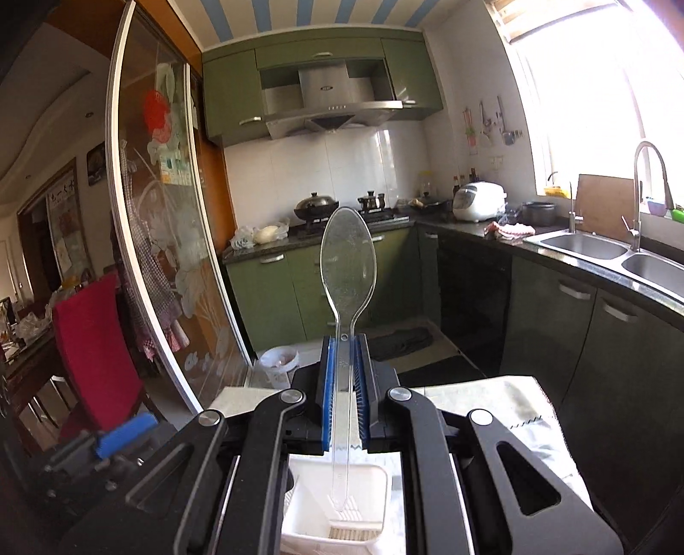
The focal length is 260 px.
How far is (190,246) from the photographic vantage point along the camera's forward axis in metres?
1.173

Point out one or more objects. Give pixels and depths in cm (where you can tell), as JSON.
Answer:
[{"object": "clear plastic spoon", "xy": [347, 265]}, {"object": "red chair", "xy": [94, 342]}, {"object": "white slotted utensil basket", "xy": [376, 483], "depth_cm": 13.7}]

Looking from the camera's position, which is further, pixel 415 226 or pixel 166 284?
pixel 415 226

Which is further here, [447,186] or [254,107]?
[447,186]

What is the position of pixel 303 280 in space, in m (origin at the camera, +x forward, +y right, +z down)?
(1.703, -0.239, -0.008)

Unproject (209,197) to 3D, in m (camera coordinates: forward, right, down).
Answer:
(1.506, -0.852, -0.548)

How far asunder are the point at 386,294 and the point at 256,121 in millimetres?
1501

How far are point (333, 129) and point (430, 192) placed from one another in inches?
36.38

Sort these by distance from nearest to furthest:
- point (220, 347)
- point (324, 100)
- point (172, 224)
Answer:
point (172, 224) < point (220, 347) < point (324, 100)

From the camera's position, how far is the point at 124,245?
617 millimetres

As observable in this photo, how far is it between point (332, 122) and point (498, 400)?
75.73 inches

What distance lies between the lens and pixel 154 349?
1.105 meters

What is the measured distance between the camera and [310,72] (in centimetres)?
147.4

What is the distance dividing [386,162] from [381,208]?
1.671ft

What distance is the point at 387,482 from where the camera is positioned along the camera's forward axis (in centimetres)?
13.6

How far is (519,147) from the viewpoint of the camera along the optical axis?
114.0 cm

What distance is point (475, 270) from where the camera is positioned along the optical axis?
1.119 metres

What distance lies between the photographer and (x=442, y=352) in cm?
153.7
